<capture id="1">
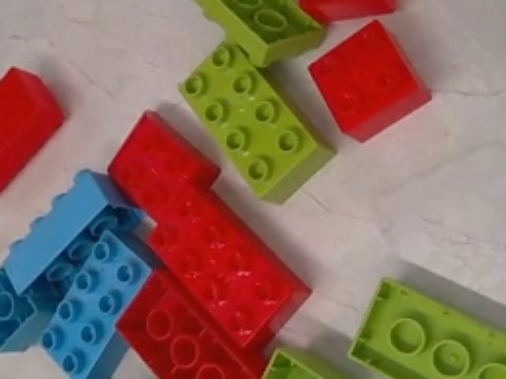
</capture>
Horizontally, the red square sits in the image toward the right.
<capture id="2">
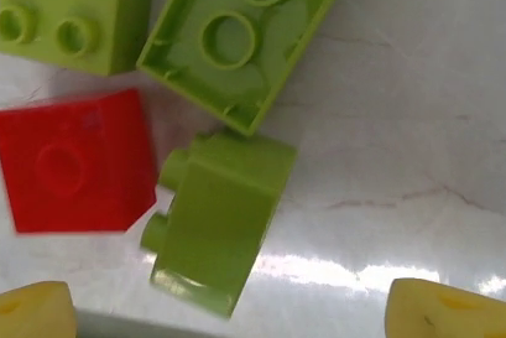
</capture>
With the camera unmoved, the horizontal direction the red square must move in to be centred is right.
